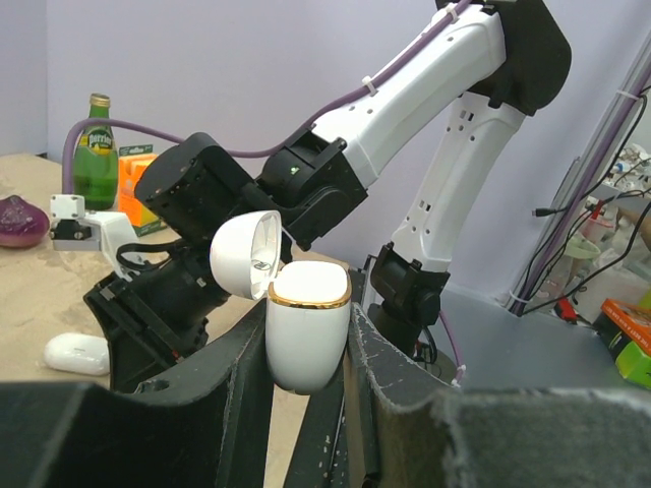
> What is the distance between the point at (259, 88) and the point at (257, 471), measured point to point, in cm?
About 72.8 centimeters.
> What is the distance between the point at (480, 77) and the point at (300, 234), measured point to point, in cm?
About 21.7 centimeters.
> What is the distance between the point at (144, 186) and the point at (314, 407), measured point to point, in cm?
About 29.1 centimeters.
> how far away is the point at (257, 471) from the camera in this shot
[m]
About 0.100 meters.
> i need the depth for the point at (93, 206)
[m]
About 0.667 meters.
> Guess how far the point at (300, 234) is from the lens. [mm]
About 309 millimeters.
